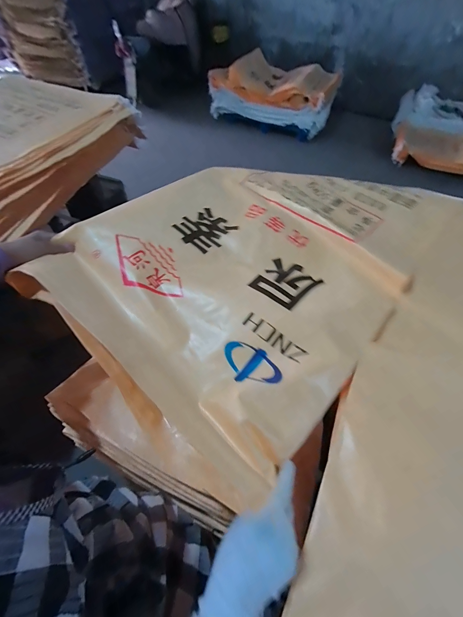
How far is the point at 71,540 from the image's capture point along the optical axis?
0.298 metres

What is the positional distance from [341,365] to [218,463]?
0.246 meters

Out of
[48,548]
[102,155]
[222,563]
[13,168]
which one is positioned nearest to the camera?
[48,548]

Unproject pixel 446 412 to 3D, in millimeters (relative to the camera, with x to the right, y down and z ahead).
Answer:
(375, 179, 469)

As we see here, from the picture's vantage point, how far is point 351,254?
0.578 meters

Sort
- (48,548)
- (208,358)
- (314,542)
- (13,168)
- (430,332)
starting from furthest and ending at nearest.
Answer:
1. (13,168)
2. (430,332)
3. (208,358)
4. (314,542)
5. (48,548)

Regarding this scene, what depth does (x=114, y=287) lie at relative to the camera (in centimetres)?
50.2

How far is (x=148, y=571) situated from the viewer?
1.236ft

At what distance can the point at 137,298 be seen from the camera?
1.636 feet

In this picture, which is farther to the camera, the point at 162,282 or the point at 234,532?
the point at 162,282

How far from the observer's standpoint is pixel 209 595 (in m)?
0.287

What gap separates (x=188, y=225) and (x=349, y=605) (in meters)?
0.650

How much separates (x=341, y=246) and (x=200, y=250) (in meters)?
0.315

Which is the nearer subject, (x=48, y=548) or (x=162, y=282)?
(x=48, y=548)

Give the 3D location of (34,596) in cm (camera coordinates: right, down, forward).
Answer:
(-14.4, 21.0, 20.7)

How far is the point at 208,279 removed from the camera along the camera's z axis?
1.804 feet

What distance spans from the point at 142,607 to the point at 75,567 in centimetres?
12.9

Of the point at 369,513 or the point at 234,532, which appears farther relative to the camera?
the point at 369,513

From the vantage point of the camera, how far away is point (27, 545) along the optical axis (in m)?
0.210

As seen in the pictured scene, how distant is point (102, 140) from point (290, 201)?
750 millimetres

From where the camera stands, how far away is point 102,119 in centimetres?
96.4

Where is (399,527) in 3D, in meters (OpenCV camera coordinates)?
(0.223, 0.288, 0.363)

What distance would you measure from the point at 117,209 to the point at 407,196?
76.8 cm
